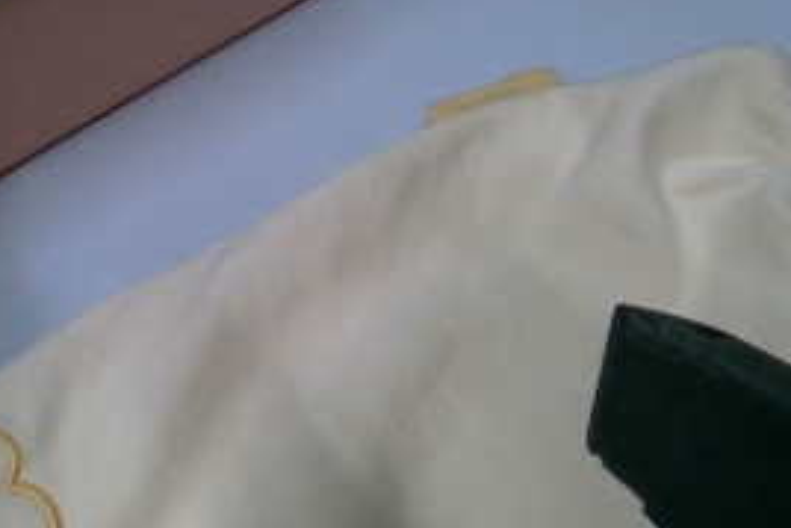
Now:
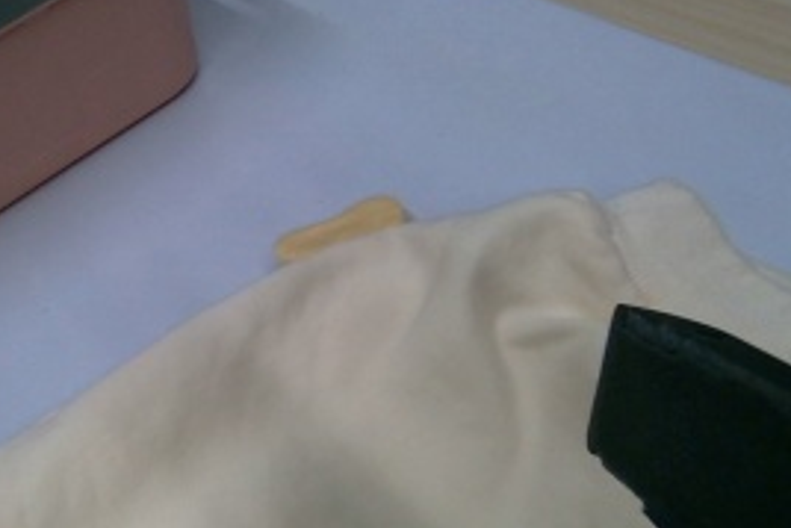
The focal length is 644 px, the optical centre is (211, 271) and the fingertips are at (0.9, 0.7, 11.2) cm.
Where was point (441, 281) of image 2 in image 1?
[607, 132]
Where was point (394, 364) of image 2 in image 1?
[551, 210]
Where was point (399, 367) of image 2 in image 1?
[557, 213]
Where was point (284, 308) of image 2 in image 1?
[441, 158]
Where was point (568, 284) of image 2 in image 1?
[745, 133]
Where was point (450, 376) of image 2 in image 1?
[610, 220]
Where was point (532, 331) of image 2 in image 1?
[701, 179]
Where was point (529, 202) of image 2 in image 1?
[709, 55]
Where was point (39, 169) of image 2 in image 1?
[190, 48]
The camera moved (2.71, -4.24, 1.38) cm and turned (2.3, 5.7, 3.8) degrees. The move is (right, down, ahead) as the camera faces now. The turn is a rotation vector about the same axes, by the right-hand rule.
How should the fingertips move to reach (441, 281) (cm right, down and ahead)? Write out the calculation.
Same point in image 1: (607, 132)
Lens distortion: small
With the camera's turn undone = (607, 132) rotated by (-2.3, -5.7, -3.8) degrees = (512, 143)
Parallax in y = 143 - 281 = -138 px
Pixels from centre = 143 - 271 = -128 px
Depth = (focal length × move down - pixels from centre × move ahead) / parallax = (644 × (-4.24) - (-128) × 1.38) / (-138) = (-2730.56 - (-176.64)) / (-138) = -2553.92 / (-138) = 18.5 cm
Right of the camera = (x - centre x) × depth / focal length = (441 - 211) × 18.5 / 644 = 6.6 cm
Down from the camera = (y - centre y) × depth / focal length = (281 - 271) × 18.5 / 644 = 0.3 cm
Offset = (right, down, depth) - fingertips = (6.6, 0.3, 18.5) - (0.9, 0.7, 11.2) = (5.7, -0.4, 7.3) cm
If I closed now, would that point be between the fingertips? no
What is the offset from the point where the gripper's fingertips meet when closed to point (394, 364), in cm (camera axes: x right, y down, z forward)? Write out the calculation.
Same point in image 1: (551, 210)
Lens distortion: small
With the camera's turn undone = (551, 210) rotated by (-2.3, -5.7, -3.8) degrees = (468, 219)
Parallax in y = 219 - 364 = -145 px
Pixels from centre = 219 - 271 = -52 px
Depth = (focal length × move down - pixels from centre × move ahead) / parallax = (644 × (-4.24) - (-52) × 1.38) / (-145) = (-2730.56 - (-71.76)) / (-145) = -2658.8 / (-145) = 18.3 cm
Right of the camera = (x - centre x) × depth / focal length = (394 - 211) × 18.3 / 644 = 5.2 cm
Down from the camera = (y - centre y) × depth / focal length = (364 - 271) × 18.3 / 644 = 2.6 cm
Offset = (right, down, depth) - fingertips = (5.2, 2.6, 18.3) - (0.9, 0.7, 11.2) = (4.3, 1.9, 7.1) cm
If I closed now, would that point be between the fingertips? no
